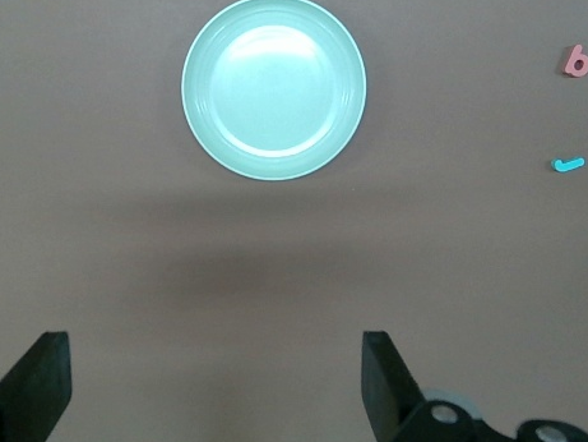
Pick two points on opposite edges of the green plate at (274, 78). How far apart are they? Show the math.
True size ≈ 19.6 cm
Edge pixels: (183, 87), (365, 87)
Size in pixels = 365 - 183 = 182 px
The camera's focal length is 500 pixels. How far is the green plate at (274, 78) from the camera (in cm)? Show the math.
Depth = focal length * true size / size in pixels = 500 * 19.6 / 182 = 53.8 cm
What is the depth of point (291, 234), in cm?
57.7
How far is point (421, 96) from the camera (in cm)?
55.3
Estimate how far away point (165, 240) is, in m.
0.580
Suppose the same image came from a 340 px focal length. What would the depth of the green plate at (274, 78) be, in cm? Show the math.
Depth = focal length * true size / size in pixels = 340 * 19.6 / 182 = 36.6 cm
